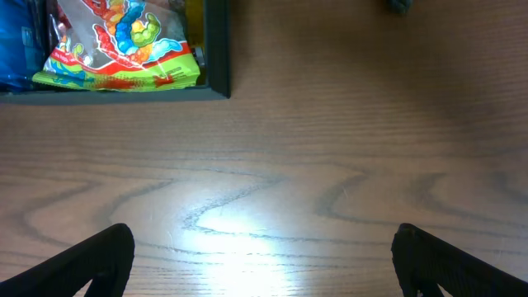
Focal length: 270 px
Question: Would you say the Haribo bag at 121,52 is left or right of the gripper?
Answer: left

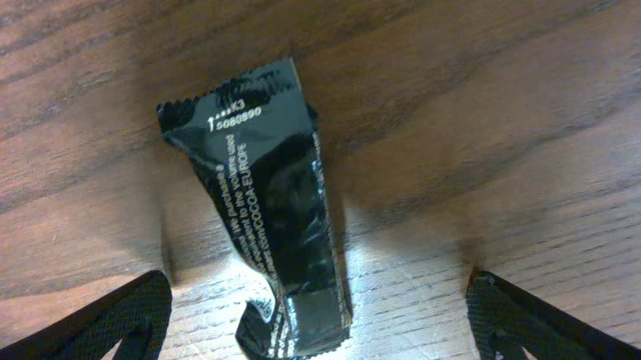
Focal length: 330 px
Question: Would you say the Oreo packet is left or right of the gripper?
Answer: left

